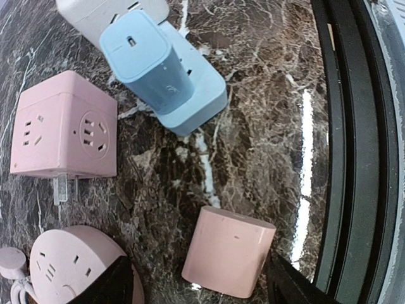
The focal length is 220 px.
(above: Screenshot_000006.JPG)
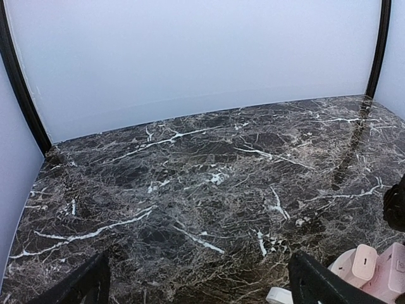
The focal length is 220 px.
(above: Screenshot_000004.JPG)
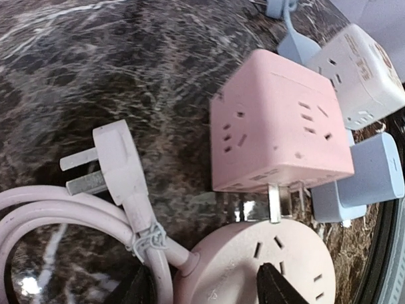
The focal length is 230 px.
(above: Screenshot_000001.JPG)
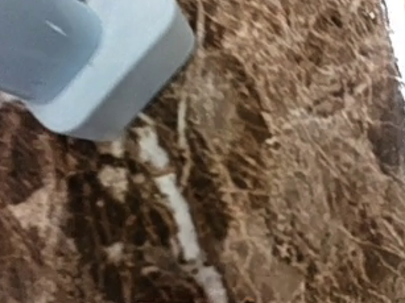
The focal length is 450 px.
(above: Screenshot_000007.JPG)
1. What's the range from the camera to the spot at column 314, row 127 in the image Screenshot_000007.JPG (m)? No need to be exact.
0.12 meters.
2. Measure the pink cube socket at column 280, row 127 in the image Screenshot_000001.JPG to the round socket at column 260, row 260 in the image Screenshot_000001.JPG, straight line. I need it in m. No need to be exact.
0.06 meters.
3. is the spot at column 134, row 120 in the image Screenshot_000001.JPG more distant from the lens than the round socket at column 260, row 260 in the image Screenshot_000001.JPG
Yes.
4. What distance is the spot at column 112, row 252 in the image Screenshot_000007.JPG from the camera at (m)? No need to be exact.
0.12 meters.
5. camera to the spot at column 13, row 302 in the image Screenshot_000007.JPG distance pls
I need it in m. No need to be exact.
0.13 meters.
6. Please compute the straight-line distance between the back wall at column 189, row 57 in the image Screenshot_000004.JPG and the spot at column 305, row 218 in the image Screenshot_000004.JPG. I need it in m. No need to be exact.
0.44 meters.
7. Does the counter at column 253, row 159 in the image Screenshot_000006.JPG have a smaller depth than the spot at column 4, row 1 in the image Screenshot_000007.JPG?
No.
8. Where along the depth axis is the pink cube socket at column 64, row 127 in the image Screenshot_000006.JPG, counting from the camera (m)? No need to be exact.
0.10 meters.
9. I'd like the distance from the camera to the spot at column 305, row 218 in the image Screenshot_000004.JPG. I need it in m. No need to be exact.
0.30 meters.
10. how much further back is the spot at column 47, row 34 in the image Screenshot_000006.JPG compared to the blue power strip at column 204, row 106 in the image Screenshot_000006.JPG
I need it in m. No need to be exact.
0.10 meters.
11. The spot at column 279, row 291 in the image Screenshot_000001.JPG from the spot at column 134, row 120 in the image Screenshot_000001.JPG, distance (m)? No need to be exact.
0.11 meters.
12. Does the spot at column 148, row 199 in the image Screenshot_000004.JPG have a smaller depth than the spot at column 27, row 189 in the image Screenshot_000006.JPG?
No.
